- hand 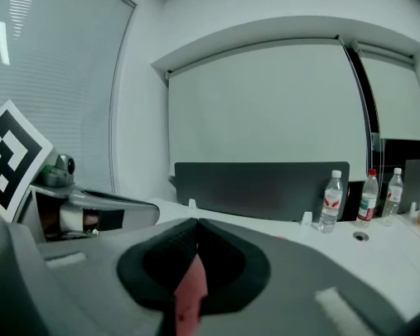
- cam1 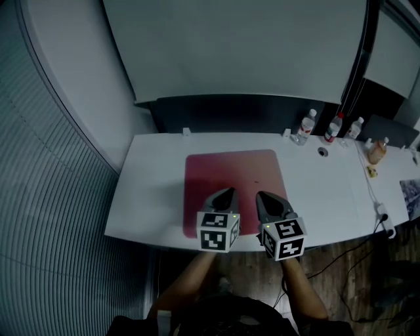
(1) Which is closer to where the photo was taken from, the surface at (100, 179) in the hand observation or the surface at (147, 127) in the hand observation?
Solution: The closer one is the surface at (100, 179) in the hand observation.
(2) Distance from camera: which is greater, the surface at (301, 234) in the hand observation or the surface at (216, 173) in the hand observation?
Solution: The surface at (216, 173) in the hand observation lies farther out.
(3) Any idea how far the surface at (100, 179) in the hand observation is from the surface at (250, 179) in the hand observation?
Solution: About 731 mm, straight-line.
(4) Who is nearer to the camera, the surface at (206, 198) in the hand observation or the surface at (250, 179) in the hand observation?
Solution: The surface at (250, 179) in the hand observation is in front.
